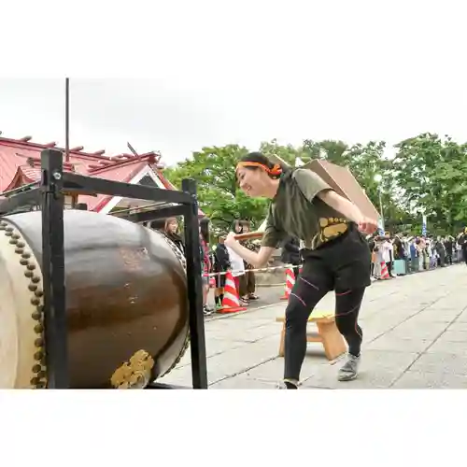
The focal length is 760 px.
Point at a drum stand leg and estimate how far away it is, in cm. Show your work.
Location: (54, 271)
Endpoints: (50, 149), (56, 389)
Size in pixels = sqrt((56 - 50)^2 + (389 - 149)^2) = 240 px
Physical size ≈ 128.5 cm
Distance = focal length * physical size / size in pixels = 760 * 128.5 / 240 = 406.9 cm
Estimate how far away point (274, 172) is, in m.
5.252
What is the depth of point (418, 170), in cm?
540.3
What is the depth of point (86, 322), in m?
4.217
